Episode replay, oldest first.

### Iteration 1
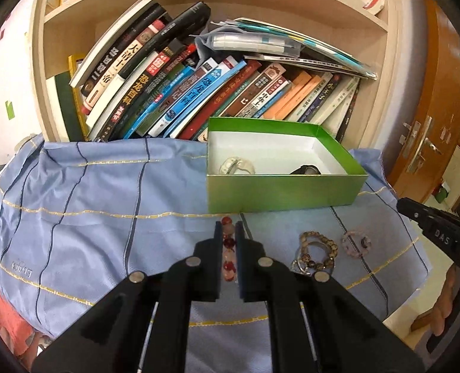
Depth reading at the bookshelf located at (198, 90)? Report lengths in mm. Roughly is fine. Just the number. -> 336
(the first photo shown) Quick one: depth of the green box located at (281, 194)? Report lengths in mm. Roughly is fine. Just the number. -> 255
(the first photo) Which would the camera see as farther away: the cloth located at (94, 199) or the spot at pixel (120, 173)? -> spot at pixel (120, 173)

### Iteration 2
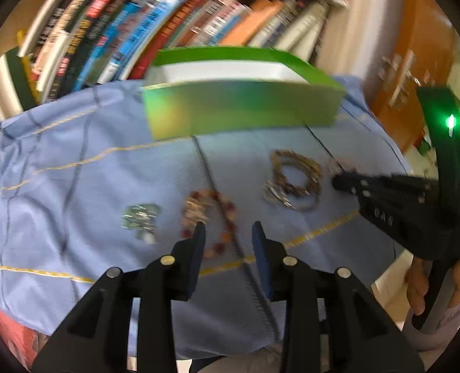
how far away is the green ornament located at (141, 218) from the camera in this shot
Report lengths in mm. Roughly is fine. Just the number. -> 149
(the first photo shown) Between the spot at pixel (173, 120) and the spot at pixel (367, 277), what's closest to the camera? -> spot at pixel (367, 277)
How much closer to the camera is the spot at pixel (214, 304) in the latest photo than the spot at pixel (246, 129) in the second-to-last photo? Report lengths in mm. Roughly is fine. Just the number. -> 283
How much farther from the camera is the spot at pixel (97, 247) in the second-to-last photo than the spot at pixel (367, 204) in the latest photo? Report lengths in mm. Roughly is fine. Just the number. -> 95
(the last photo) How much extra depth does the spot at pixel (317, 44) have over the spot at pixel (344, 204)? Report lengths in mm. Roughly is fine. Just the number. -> 140
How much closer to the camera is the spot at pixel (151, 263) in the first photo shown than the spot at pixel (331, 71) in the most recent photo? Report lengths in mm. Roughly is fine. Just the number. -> 135
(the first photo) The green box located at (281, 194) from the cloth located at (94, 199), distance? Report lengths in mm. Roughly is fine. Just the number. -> 320
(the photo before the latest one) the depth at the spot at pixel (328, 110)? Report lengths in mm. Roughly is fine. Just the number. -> 374
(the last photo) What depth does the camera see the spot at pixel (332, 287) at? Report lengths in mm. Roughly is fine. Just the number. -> 63
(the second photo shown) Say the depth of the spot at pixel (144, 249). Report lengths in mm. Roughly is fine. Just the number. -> 133
